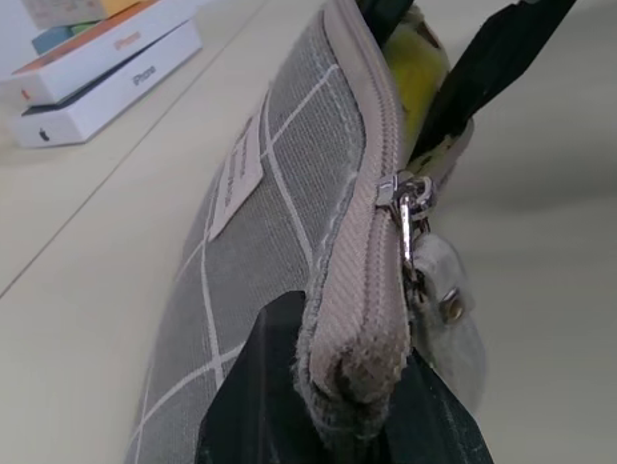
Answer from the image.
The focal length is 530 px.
What depth does the camera see the spot at [245, 231] at? Answer in a sentence.
That's 14.2cm.

how far away is the spot at [313, 394] from the camera in this shot
Answer in a sentence.
Its depth is about 6.0cm.

How far into the scene is the spot at [163, 3], counting from the camera? Tell me briefly.
Maybe 49.5cm.

Report the depth value at the spot at [315, 82]. Tell me briefly.
Somewhere near 13.4cm.

